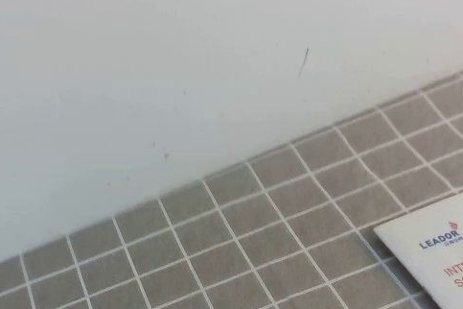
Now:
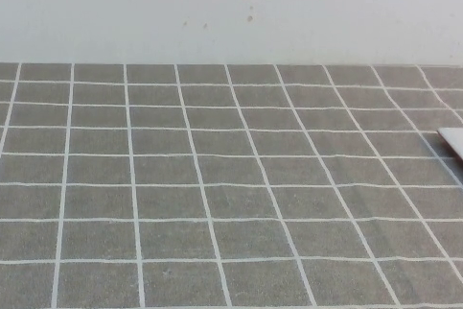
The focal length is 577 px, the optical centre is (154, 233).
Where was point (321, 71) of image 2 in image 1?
[248, 171]
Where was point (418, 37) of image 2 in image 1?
[327, 105]
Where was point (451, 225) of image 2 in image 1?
out of view
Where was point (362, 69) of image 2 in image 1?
[285, 152]
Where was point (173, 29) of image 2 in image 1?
[99, 193]
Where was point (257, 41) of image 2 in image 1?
[180, 169]
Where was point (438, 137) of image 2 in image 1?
[375, 231]
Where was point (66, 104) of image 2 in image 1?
out of view
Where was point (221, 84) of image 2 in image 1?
[163, 229]
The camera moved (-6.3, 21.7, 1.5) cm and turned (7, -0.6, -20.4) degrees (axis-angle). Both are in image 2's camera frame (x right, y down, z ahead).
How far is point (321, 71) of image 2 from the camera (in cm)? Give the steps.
Same point in image 1: (248, 171)
Lens distortion: small
Corrected for the turn = (248, 171) rotated by (-7, 0.6, 20.4) degrees = (257, 278)
Parallax in y = 278 - 71 = 207 px
Pixels from centre = 278 - 233 = 45 px
Depth = (focal length * move down - pixels from centre * move ahead) / parallax = (577 * 21.7 - 45 * 1.5) / 207 = (12520.9 - 67.5) / 207 = 12453.4 / 207 = 60.2 cm
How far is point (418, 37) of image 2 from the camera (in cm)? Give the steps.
Same point in image 1: (327, 105)
Lens distortion: small
Corrected for the turn = (327, 105) rotated by (-7, 0.6, 20.4) degrees = (352, 244)
Parallax in y = 244 - 37 = 207 px
Pixels from centre = 244 - 233 = 11 px
Depth = (focal length * move down - pixels from centre * move ahead) / parallax = (577 * 21.7 - 11 * 1.5) / 207 = (12520.9 - 16.5) / 207 = 12504.4 / 207 = 60.4 cm
